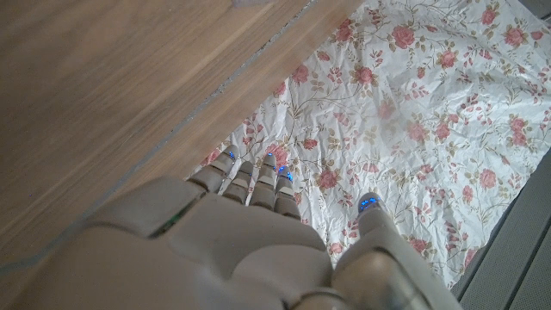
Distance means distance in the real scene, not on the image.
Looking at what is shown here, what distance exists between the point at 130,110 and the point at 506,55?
116.5 centimetres

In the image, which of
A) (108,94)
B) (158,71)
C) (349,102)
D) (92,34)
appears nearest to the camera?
(92,34)

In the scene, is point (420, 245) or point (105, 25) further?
point (420, 245)

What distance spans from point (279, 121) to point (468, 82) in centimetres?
67.7

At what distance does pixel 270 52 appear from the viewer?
37.1 cm

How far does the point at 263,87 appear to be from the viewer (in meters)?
0.490

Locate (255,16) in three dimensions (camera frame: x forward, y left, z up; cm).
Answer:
(25.1, 3.1, 17.4)

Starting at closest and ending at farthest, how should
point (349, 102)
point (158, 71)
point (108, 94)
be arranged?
point (108, 94), point (158, 71), point (349, 102)

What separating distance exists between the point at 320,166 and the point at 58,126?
21.72 inches

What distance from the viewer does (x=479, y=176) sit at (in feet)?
2.175

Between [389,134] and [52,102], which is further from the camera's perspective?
[389,134]

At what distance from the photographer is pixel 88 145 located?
7.53 inches

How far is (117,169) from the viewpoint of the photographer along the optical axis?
258mm

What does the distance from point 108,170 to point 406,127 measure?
0.748 meters

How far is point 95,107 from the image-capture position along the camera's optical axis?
0.549ft

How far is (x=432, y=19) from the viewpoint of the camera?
27.61 inches

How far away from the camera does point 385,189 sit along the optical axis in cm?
62.4

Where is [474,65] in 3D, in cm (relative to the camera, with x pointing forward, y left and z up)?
(68.4, -69.6, 31.8)

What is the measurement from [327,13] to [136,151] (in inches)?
19.14

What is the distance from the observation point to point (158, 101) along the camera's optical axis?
0.733 feet

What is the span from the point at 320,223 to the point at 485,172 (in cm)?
60.2

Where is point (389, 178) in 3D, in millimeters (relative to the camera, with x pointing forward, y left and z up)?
(627, -361, -51)
